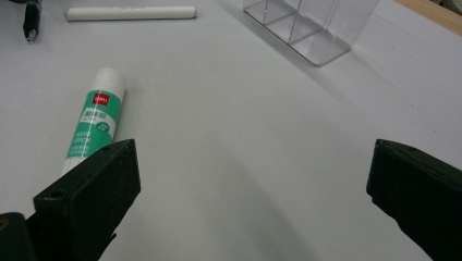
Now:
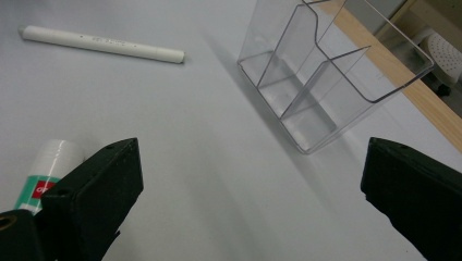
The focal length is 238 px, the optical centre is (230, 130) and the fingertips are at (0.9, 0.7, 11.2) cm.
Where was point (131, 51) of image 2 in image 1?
[151, 14]
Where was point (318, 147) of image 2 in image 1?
[330, 61]
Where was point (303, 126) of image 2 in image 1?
[311, 46]
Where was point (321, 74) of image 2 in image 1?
out of view
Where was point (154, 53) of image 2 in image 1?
[170, 13]
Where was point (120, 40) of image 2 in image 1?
[141, 6]
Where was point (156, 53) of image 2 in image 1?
[172, 12]
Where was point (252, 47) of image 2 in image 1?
out of view
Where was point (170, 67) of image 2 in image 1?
[186, 23]
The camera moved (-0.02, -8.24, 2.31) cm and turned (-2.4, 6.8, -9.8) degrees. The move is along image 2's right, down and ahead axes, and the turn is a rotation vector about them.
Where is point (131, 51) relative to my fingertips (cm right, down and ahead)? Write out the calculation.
In image 1: (151, 14)
Lens distortion: small
Corrected for the turn = (151, 14) rotated by (2.4, -6.8, 9.8) degrees = (140, -19)
Disparity in y = -19 - 51 = -70 px
Pixels from centre = -19 - 130 = -149 px
Depth = (focal length * move down - pixels from centre * move ahead) / disparity = (238 * (-8.24) - (-149) * 2.31) / (-70) = (-1961.12 - (-344.19)) / (-70) = -1616.93 / (-70) = 23.1 cm
Right of the camera = (x - centre x) * depth / focal length = (131 - 230) * 23.1 / 238 = -9.6 cm
Down from the camera = (y - centre y) * depth / focal length = (51 - 130) * 23.1 / 238 = -7.7 cm
From the fingertips = (right, down, depth) - fingertips = (-9.6, -7.7, 23.1) - (0.9, 0.7, 11.2) = (-10.5, -8.4, 11.9) cm
Between the fingers? no
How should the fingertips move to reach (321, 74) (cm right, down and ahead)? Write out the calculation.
In image 1: out of view, so can't triangulate
Estimated depth ~ 17.1 cm
Right of the camera = (x - centre x) * depth / focal length = (321 - 230) * 17.1 / 238 = 6.5 cm
Down from the camera = (y - centre y) * depth / focal length = (74 - 130) * 17.1 / 238 = -4.0 cm
From the fingertips = (right, down, depth) - fingertips = (6.5, -4.0, 17.1) - (0.9, 0.7, 11.2) = (5.6, -4.7, 5.9) cm
Between the fingers? no
